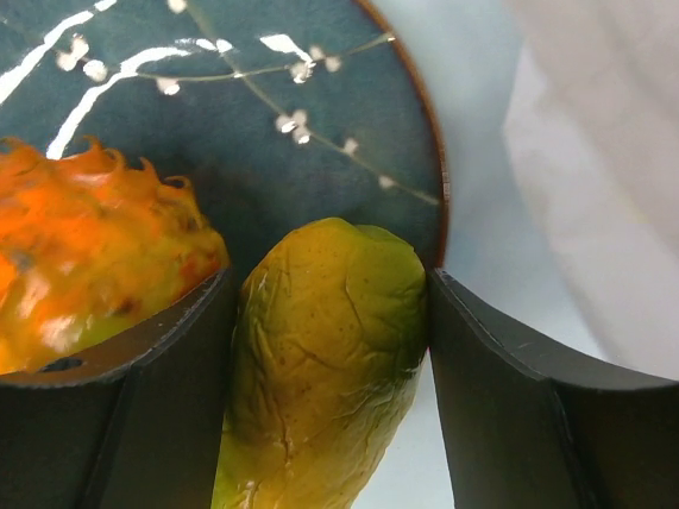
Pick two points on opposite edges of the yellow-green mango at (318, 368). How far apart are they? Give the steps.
True span: about 5.0 cm
Edges: (232, 357), (417, 381)
Span in the image = sqrt((417 - 232)^2 + (381 - 357)^2) = 187 px
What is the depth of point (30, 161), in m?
0.125
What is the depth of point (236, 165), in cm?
19.6
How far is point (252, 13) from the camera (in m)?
0.183
